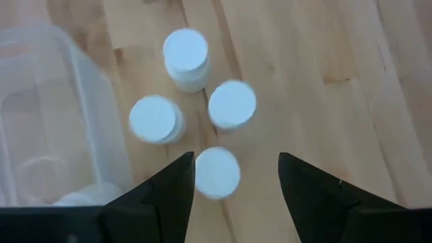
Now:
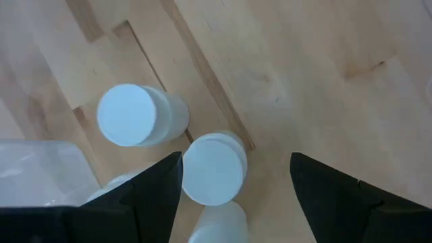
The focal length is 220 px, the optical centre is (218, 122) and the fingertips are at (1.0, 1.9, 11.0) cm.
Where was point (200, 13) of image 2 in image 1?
[235, 4]
